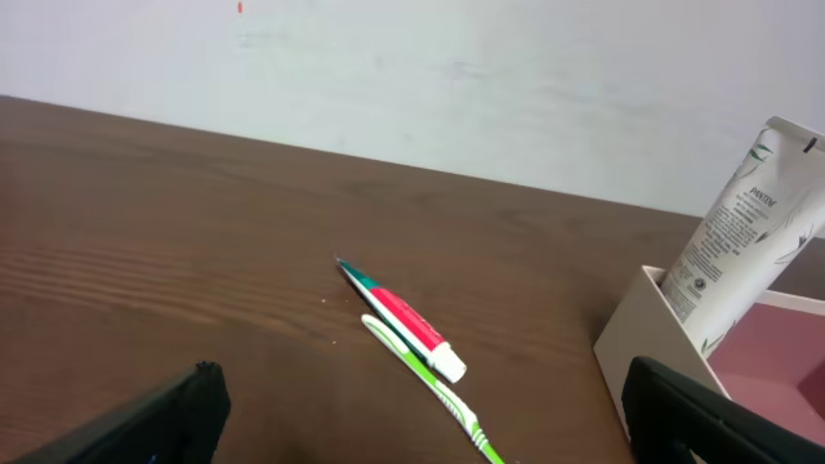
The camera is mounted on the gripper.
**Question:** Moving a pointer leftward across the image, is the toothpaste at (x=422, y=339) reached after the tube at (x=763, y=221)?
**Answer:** yes

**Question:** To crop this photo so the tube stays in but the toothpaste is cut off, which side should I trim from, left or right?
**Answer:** left

